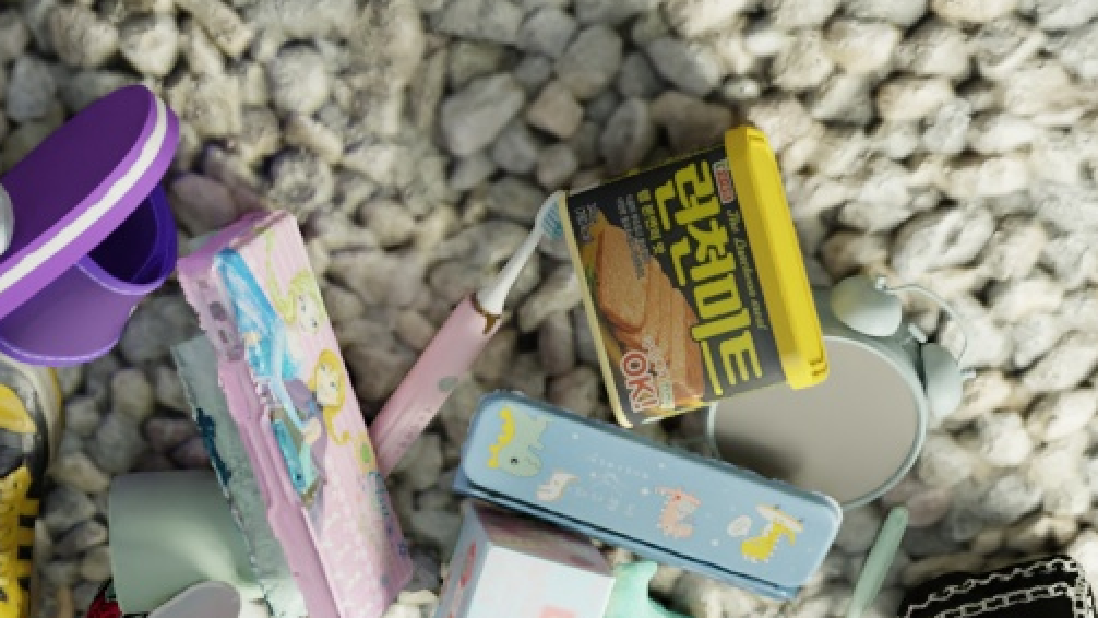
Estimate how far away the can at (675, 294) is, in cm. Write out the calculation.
Endpoints: (737, 126), (809, 387)
Real size ≈ 13.8 cm
Size in the image = √((809 − 737)² + (387 − 126)²) = 271 px
Focal length ≈ 2000 px
Distance from the camera = focal length × real size ÷ size in the image = 2000 × 13.8 ÷ 271 = 101.8 cm
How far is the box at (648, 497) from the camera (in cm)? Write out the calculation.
Endpoints: (466, 435), (827, 555)
Real size ≈ 21.2 cm
Size in the image = √((827 − 466)² + (555 − 435)²) = 380 px
Distance from the camera = focal length × real size ÷ size in the image = 2000 × 21.2 ÷ 380 = 111.6 cm
